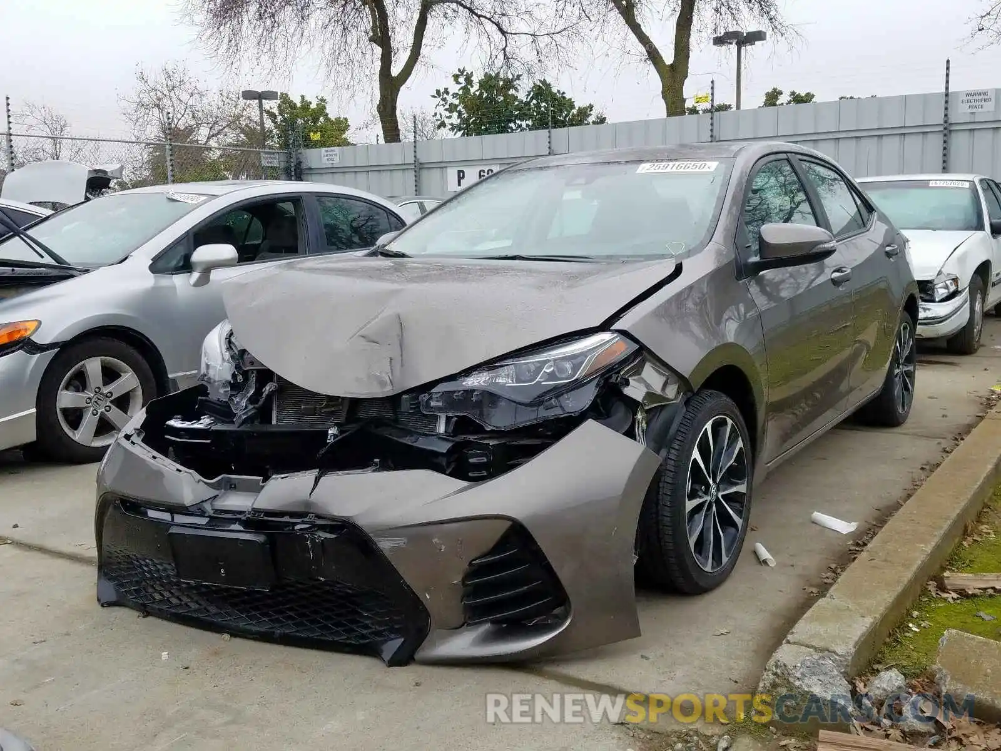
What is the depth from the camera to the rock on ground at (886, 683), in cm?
254.5
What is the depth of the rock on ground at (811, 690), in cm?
251.4
